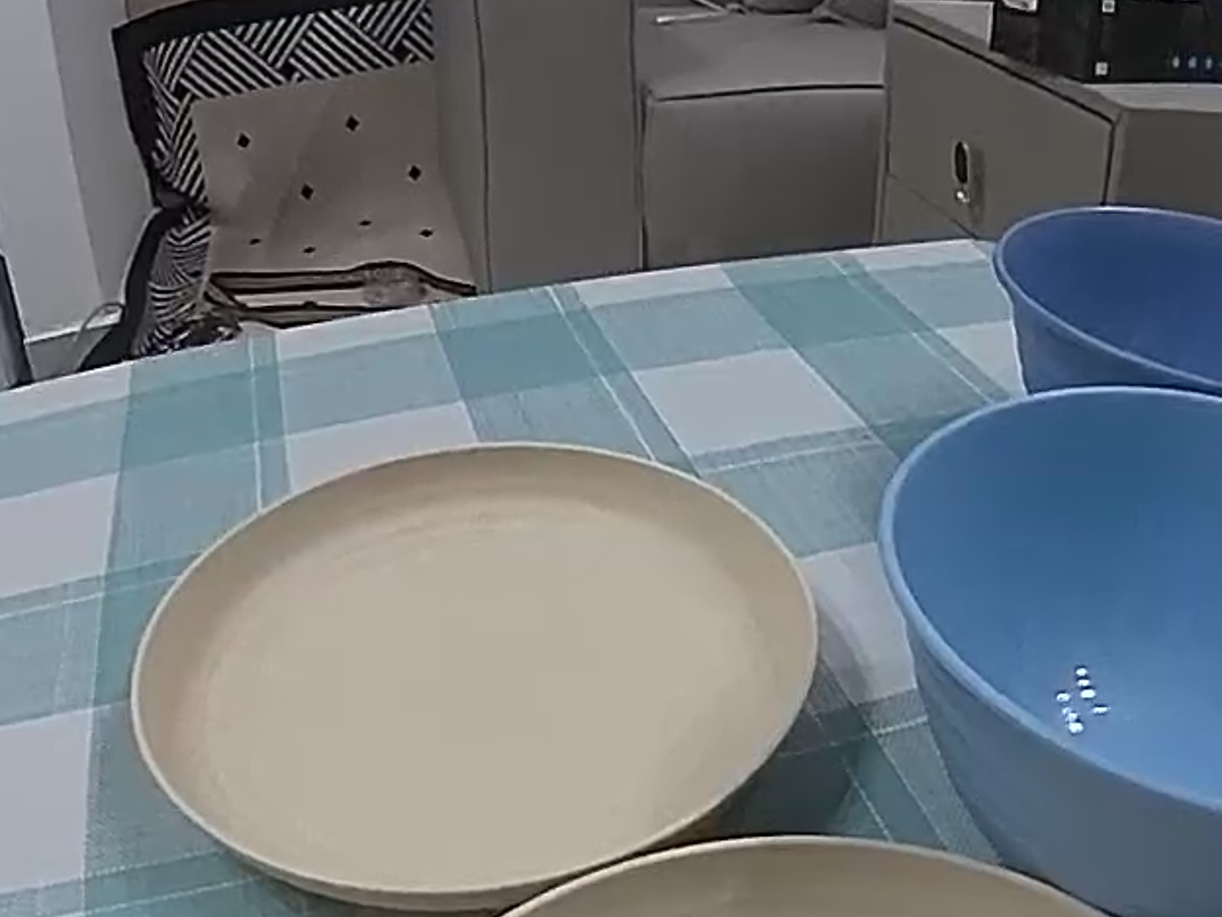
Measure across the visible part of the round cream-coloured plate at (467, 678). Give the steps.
Real span ≈ 19.5 cm
Edge pixels: (167, 790), (783, 549)
Span in pixels = √((783 - 167)² + (790 - 549)²) = 661 px
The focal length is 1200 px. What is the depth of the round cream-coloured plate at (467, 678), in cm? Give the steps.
Distance = focal length × real span / span in pixels = 1200 × 19.5 / 661 = 35.4 cm
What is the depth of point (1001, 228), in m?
0.991
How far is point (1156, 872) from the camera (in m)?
0.224
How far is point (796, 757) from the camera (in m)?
0.335
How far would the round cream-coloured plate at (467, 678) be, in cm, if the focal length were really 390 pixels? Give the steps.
Distance = focal length × real span / span in pixels = 390 × 19.5 / 661 = 11.5 cm
